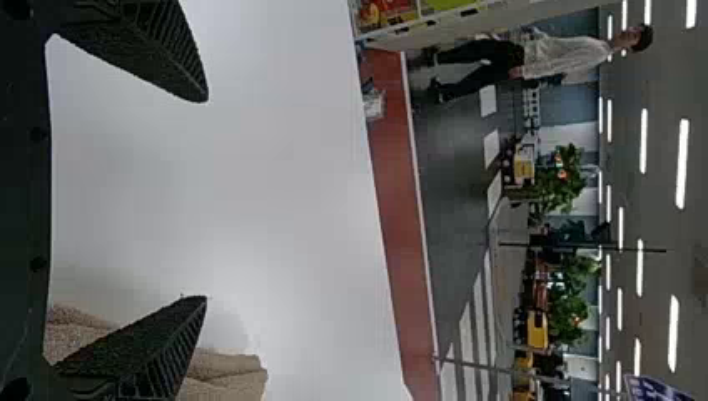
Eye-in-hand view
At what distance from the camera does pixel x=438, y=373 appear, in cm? 368.6 cm
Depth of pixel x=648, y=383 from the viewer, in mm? 2817 mm
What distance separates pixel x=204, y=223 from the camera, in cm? 32.3 cm
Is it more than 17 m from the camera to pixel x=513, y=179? no
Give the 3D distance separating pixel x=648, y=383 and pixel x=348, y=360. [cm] 348.2 cm
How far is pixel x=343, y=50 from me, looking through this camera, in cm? 52.4 cm
